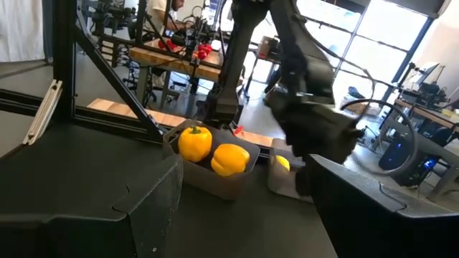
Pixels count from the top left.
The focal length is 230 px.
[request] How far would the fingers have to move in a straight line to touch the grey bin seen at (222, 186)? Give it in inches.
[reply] I'd put it at 14.7 inches.
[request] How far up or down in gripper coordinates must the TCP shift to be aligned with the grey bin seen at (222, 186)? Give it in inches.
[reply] Move 8.7 inches down.
